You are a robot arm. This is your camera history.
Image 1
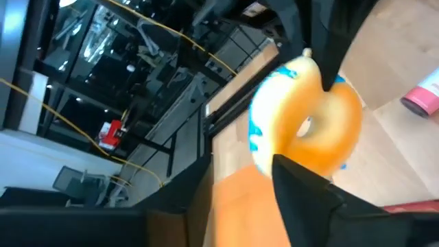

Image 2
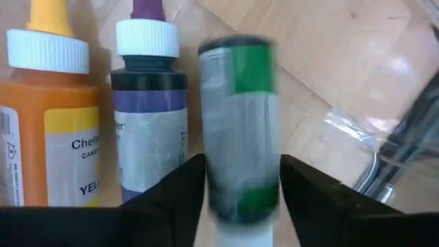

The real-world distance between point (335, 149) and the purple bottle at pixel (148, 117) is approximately 0.5 feet.
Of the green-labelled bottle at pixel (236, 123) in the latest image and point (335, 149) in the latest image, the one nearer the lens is the green-labelled bottle at pixel (236, 123) in the latest image.
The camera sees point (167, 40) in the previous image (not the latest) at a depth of 8.3 feet.
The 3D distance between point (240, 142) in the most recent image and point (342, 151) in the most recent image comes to 0.4 feet.
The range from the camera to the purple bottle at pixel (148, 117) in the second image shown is 0.3 feet.
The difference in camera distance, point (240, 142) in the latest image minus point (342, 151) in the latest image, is -0.3 feet.
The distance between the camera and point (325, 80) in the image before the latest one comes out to 0.4 feet.
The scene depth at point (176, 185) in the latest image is 0.2 feet.
